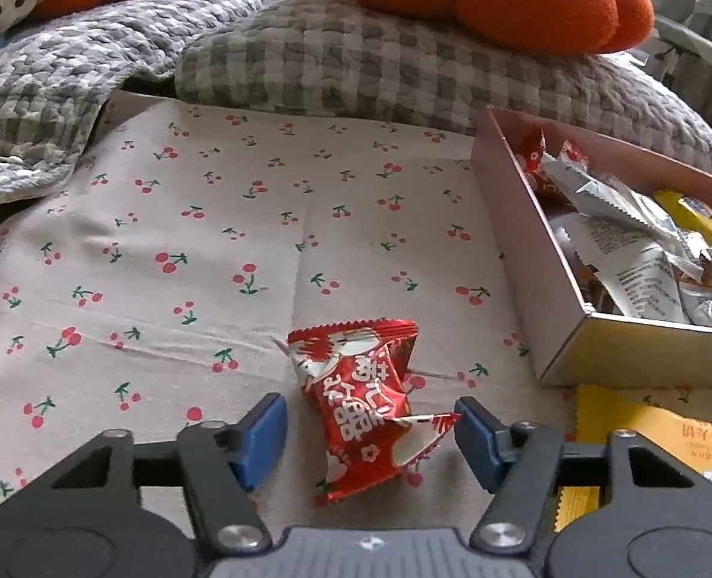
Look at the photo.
the spot at [498, 345] depth value	19.7 centimeters
the spot at [558, 451] vs the spot at [527, 2] farther	the spot at [527, 2]
dist the spot at [187, 286] to the spot at [558, 451]	17.4 centimeters
deeper object, the spot at [229, 253] vs the spot at [113, 298]	the spot at [229, 253]
the spot at [187, 286] distance from viewpoint	20.1 centimeters
direct distance the spot at [113, 298]–the spot at [527, 2]	34.5 centimeters
3D dist the spot at [498, 345] to the spot at [70, 404]	18.9 centimeters
